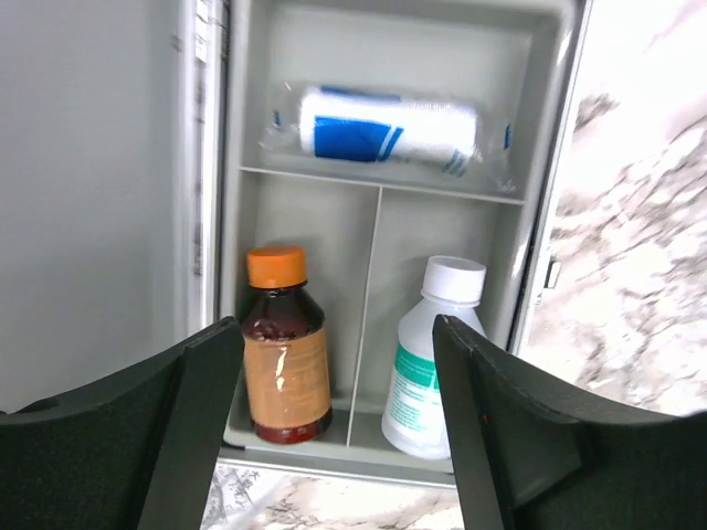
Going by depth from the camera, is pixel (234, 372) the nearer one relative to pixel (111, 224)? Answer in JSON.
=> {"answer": true}
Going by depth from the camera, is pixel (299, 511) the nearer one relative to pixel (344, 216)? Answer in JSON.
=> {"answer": false}
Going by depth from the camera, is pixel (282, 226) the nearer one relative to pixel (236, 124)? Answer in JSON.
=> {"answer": false}
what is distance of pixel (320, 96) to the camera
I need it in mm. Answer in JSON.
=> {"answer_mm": 191}
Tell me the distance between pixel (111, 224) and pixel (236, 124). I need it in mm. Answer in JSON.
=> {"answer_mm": 78}
